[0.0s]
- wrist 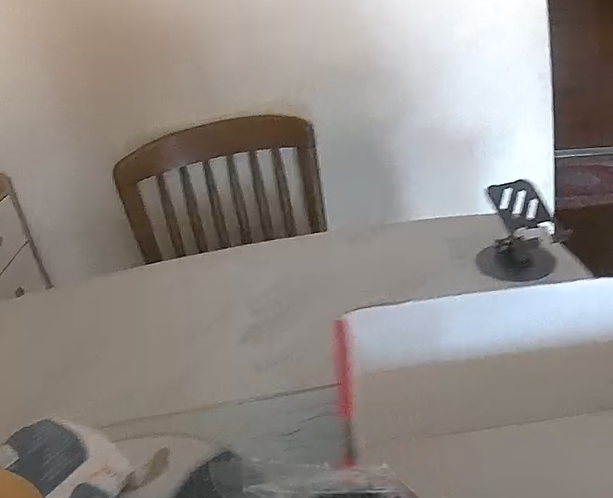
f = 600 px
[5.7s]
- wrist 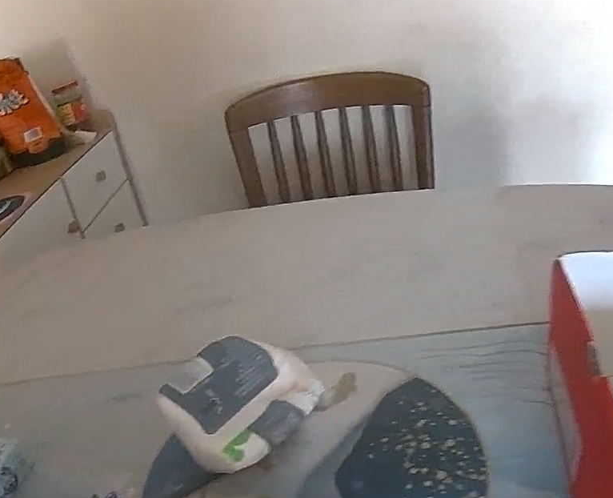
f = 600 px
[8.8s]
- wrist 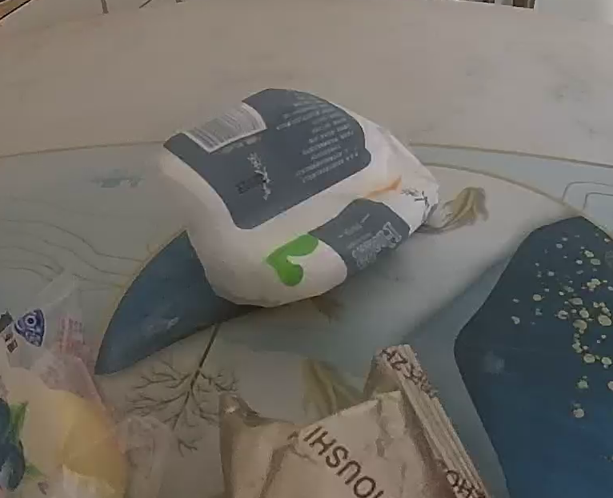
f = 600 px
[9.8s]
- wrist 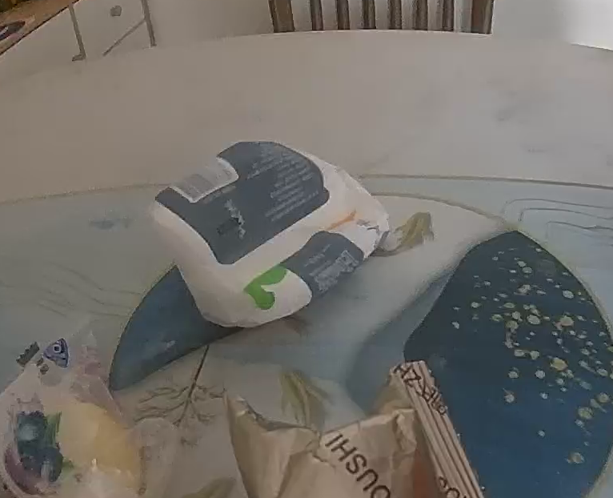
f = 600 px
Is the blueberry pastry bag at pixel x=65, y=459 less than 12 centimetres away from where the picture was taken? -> Nope
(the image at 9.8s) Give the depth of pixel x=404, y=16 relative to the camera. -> 118.7 centimetres
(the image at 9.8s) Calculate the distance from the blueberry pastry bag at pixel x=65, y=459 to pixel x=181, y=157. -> 28.2 centimetres
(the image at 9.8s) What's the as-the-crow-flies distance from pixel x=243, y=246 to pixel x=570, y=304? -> 16.3 centimetres
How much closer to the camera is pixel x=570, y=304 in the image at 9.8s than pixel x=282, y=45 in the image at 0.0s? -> 97.6 centimetres
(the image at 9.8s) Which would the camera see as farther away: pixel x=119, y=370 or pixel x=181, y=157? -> Pixel x=181, y=157
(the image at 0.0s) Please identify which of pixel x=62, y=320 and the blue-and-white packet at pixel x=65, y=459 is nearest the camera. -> The blue-and-white packet at pixel x=65, y=459
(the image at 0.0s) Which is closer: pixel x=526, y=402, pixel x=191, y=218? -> Pixel x=526, y=402
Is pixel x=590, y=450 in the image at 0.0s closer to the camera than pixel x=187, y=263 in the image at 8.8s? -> Nope
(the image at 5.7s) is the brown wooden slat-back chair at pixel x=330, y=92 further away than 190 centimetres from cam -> Nope
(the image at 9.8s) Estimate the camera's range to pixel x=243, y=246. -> 27.2 centimetres
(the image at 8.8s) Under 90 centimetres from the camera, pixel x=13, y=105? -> Yep
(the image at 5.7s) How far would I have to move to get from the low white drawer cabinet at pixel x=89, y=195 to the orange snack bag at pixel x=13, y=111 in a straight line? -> 26.4 centimetres
